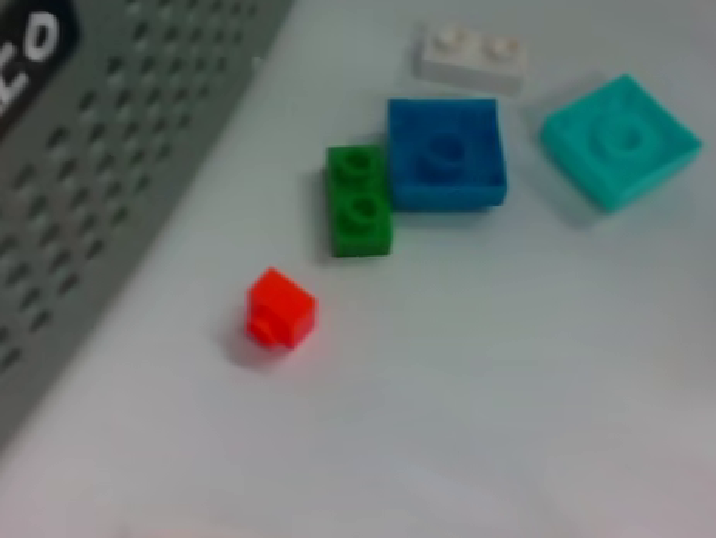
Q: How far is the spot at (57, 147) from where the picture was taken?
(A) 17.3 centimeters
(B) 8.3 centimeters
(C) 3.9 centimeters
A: A
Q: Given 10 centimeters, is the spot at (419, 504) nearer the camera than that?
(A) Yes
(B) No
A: B
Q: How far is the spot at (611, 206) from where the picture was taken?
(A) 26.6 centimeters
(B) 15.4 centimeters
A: A
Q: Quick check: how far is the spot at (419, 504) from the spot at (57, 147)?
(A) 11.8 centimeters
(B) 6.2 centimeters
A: A
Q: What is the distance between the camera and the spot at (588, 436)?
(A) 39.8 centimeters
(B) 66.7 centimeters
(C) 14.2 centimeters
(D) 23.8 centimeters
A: D
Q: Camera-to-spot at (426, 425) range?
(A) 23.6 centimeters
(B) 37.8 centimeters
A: A
